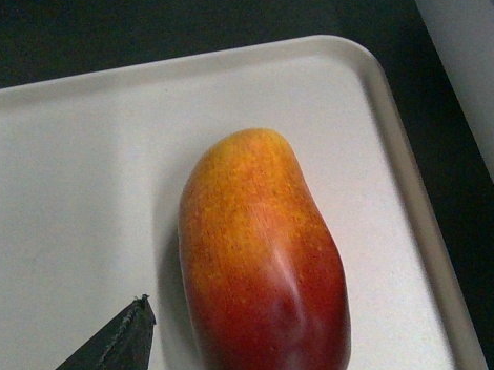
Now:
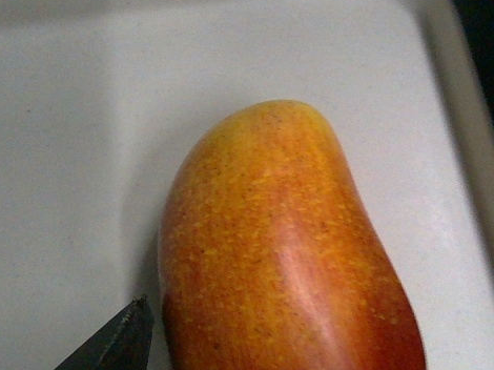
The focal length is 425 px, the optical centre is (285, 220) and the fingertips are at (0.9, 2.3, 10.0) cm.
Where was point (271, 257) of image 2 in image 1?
[242, 209]
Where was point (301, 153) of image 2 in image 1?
[263, 155]
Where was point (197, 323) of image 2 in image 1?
[199, 248]
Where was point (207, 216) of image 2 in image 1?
[206, 190]
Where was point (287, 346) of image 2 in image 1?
[250, 255]
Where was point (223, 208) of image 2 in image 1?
[215, 185]
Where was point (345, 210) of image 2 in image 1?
[290, 187]
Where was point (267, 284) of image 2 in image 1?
[239, 222]
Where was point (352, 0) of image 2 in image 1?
[311, 65]
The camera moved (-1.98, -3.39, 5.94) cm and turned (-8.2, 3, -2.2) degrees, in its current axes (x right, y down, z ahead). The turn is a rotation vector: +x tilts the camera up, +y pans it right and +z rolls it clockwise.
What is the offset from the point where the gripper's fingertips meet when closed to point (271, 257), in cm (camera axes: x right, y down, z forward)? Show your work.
Same point in image 1: (242, 209)
Lens distortion: small
Without the rotation = (242, 209) rotated by (8.2, -3, 2.2) degrees = (220, 145)
Parallax in y = 145 - 257 = -112 px
Pixels from centre = 145 - 220 = -75 px
Depth = (focal length * move down - pixels from centre * move ahead) / parallax = (425 * (-3.39) - (-75) * 5.94) / (-112) = (-1440.75 - (-445.5)) / (-112) = -995.25 / (-112) = 8.9 cm
Right of the camera = (x - centre x) * depth / focal length = (271 - 285) * 8.9 / 425 = -0.3 cm
Down from the camera = (y - centre y) * depth / focal length = (257 - 220) * 8.9 / 425 = 0.8 cm
From the fingertips = (right, down, depth) - fingertips = (-0.3, 0.8, 8.9) - (0.9, 2.3, 10.0) = (-1.2, -1.5, -1.1) cm
Between the fingers? no
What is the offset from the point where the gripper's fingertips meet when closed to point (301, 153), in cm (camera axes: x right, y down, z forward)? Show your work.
Same point in image 1: (263, 155)
Lens distortion: small
Without the rotation = (263, 155) rotated by (8.2, -3, 2.2) degrees = (243, 89)
Parallax in y = 89 - 153 = -64 px
Pixels from centre = 89 - 220 = -131 px
Depth = (focal length * move down - pixels from centre * move ahead) / parallax = (425 * (-3.39) - (-131) * 5.94) / (-64) = (-1440.75 - (-778.14)) / (-64) = -662.61 / (-64) = 10.4 cm
Right of the camera = (x - centre x) * depth / focal length = (301 - 285) * 10.4 / 425 = 0.4 cm
Down from the camera = (y - centre y) * depth / focal length = (153 - 220) * 10.4 / 425 = -1.6 cm
From the fingertips = (right, down, depth) - fingertips = (0.4, -1.6, 10.4) - (0.9, 2.3, 10.0) = (-0.5, -3.9, 0.4) cm
Between the fingers? no
